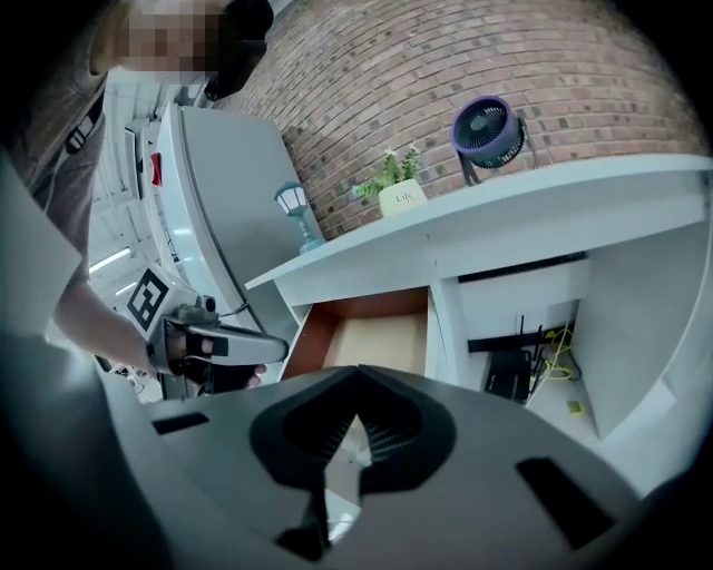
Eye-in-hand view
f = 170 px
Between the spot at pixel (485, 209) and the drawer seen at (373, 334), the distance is 314 millimetres.
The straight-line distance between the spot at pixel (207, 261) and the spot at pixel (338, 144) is 714 millimetres.
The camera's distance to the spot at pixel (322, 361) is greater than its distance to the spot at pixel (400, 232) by 200 millimetres.
